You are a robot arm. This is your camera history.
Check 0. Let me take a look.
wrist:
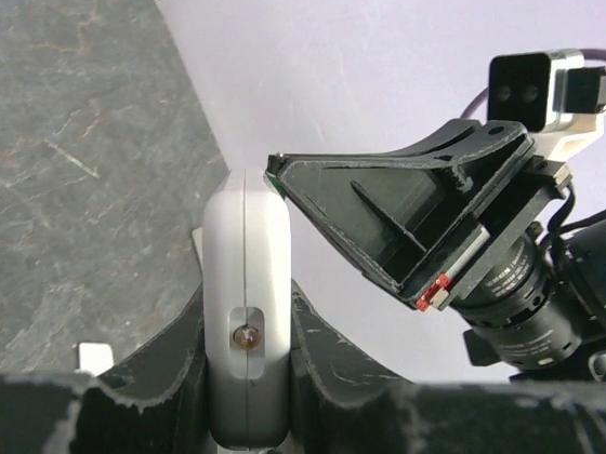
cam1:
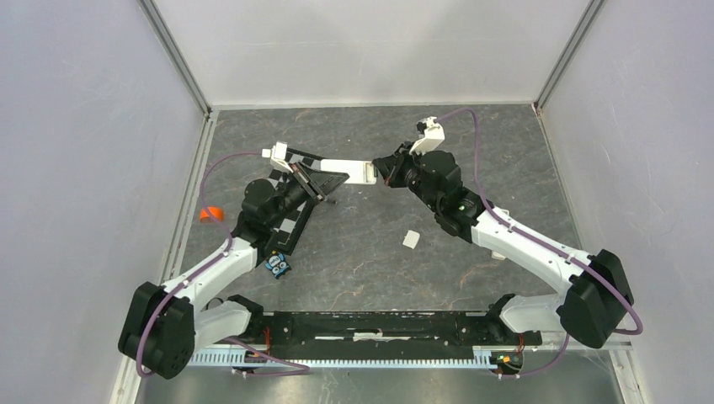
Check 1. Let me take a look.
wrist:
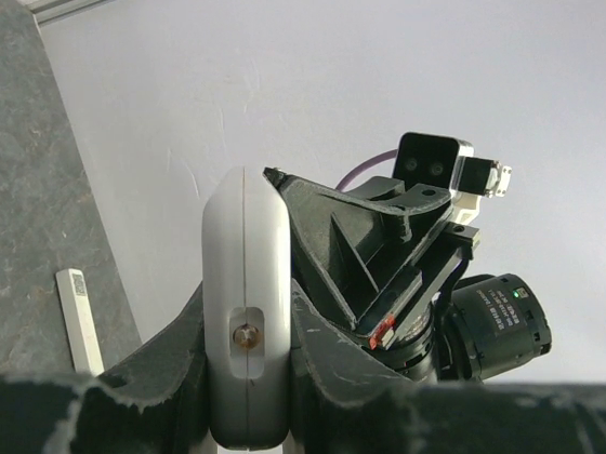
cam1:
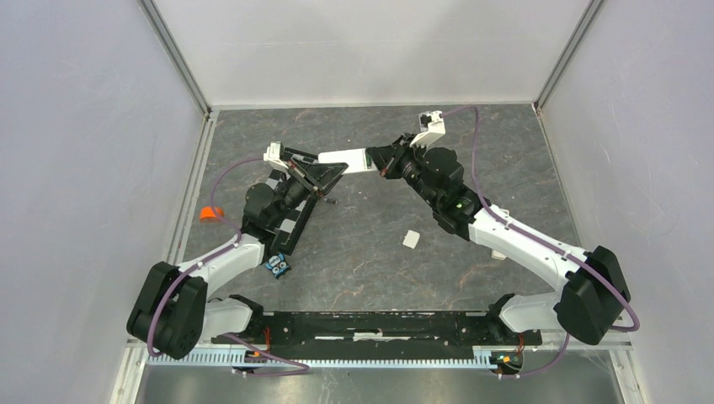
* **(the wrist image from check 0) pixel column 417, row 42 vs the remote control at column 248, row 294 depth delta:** 25.7 inches
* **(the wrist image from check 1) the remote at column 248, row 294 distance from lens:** 3.4 inches
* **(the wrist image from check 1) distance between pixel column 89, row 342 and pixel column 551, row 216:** 29.4 inches
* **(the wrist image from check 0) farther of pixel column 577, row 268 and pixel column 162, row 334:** pixel column 577, row 268
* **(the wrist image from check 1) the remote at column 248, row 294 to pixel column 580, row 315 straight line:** 35.4 inches
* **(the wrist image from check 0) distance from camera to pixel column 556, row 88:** 10.0 inches
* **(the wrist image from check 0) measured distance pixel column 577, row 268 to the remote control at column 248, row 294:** 9.4 inches
